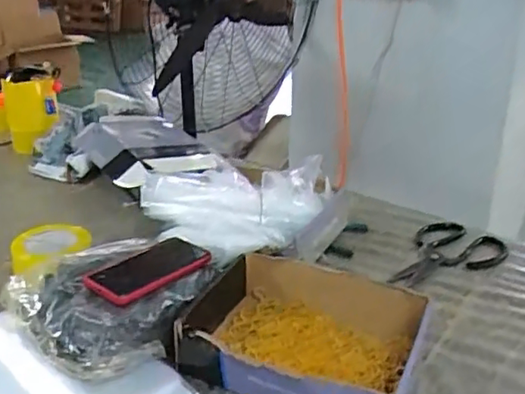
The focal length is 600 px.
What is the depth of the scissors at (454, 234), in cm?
87.1
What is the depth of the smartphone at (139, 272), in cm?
78.5
